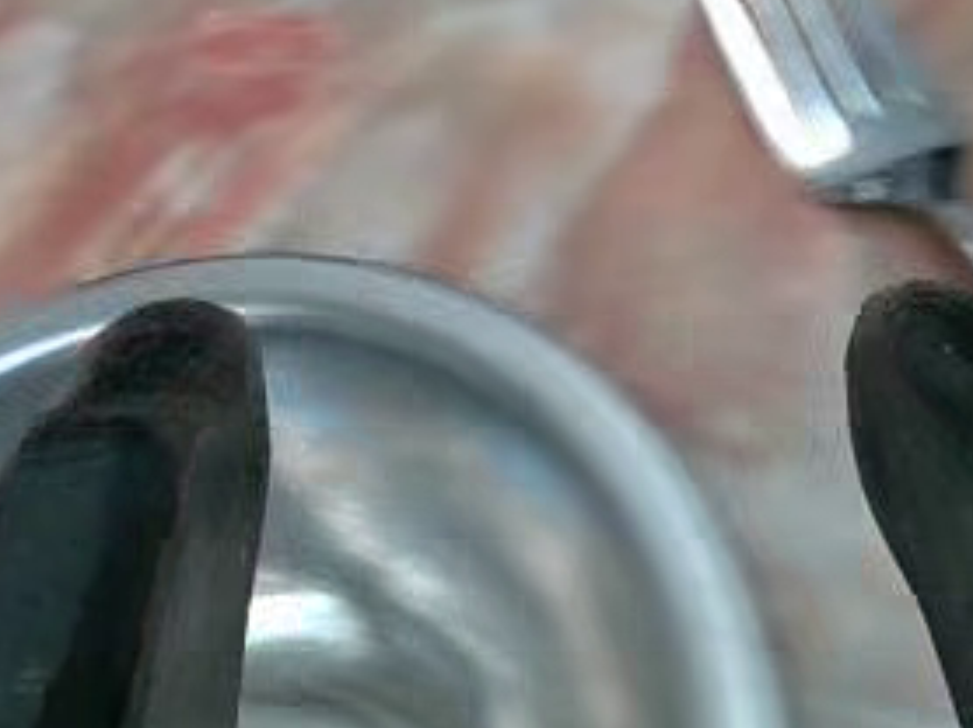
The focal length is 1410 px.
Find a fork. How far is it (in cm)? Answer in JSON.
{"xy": [831, 68], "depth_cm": 21.2}
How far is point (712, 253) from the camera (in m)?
0.198
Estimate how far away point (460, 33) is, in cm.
25.6
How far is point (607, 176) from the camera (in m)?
0.216
